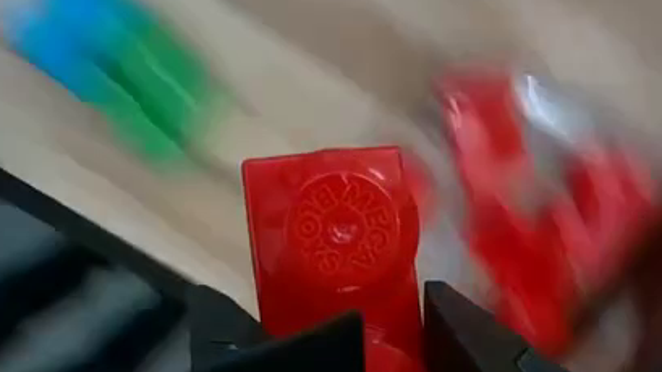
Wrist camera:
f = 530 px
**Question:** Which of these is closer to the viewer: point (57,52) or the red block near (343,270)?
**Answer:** From the camera's viewpoint, the closer of point (57,52) and the red block near (343,270) is the red block near (343,270).

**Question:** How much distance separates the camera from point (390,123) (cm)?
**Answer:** Point (390,123) is at a depth of 31.9 cm.

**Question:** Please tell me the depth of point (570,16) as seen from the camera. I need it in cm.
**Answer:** The camera is separated from point (570,16) by 27.8 cm.

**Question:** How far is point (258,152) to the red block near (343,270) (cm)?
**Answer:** In the real scene, point (258,152) and the red block near (343,270) are separated by 25.5 cm, point to point.

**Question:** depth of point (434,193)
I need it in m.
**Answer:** The range from the camera to point (434,193) is 0.327 m.

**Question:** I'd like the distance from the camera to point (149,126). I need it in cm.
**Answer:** The z-distance from the camera to point (149,126) is 31.6 cm.

